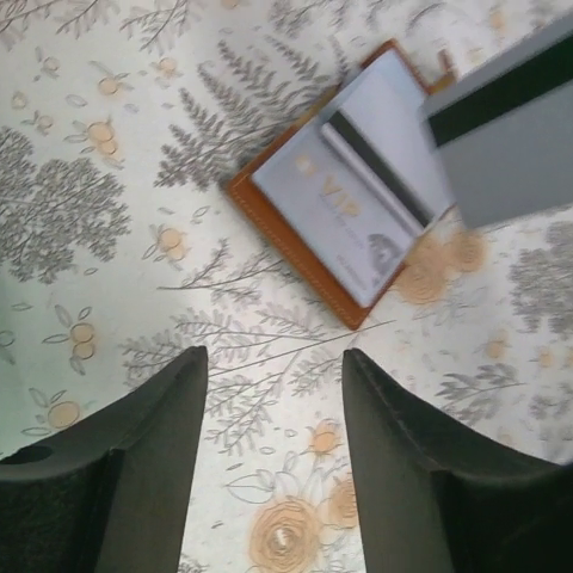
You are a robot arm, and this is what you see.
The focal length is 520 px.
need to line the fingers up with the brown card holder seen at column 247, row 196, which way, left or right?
left

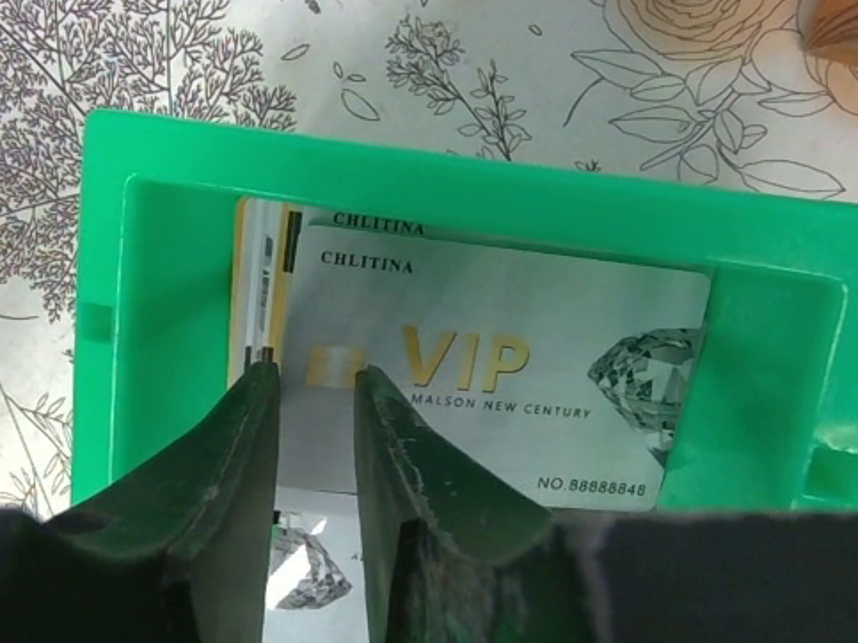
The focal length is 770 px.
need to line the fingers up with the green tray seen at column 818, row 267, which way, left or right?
right

